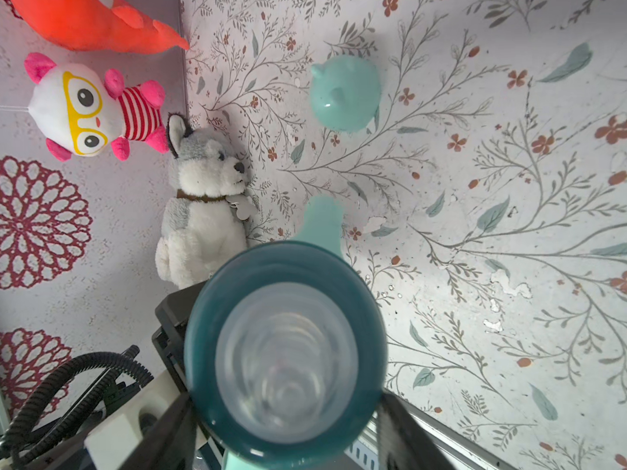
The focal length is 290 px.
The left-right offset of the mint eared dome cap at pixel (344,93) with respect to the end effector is 0.052 m to the right.
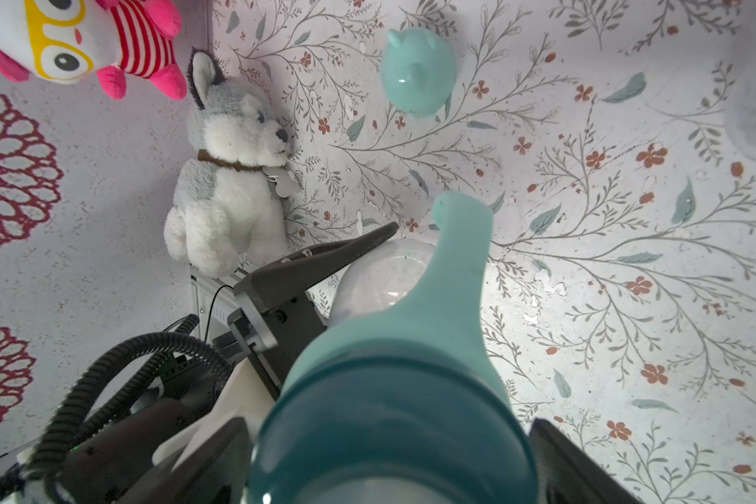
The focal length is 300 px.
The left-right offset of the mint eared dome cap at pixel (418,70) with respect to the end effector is 0.023 m to the right.
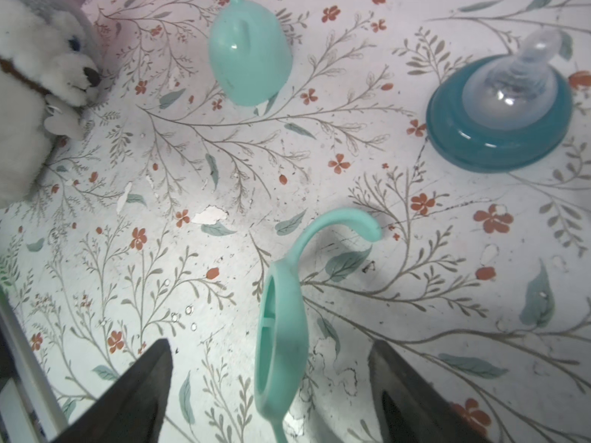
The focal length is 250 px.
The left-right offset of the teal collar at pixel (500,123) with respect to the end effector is 0.120 m to the right.
